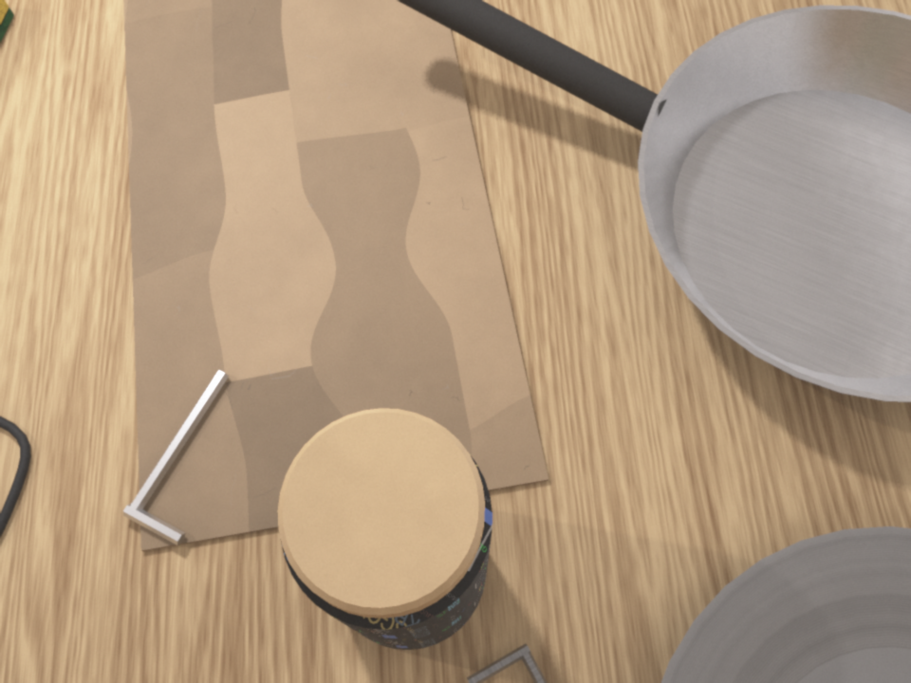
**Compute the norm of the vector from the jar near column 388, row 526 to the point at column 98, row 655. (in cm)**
21.5

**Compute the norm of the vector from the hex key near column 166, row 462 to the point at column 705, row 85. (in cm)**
36.2

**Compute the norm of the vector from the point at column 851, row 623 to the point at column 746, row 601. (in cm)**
5.3

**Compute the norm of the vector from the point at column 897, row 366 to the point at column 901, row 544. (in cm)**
9.9

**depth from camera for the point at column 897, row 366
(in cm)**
45.5

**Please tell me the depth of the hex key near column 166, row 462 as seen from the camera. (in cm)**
43.6

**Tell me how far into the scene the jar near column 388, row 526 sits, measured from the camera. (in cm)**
28.0

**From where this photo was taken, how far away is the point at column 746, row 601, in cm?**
39.6

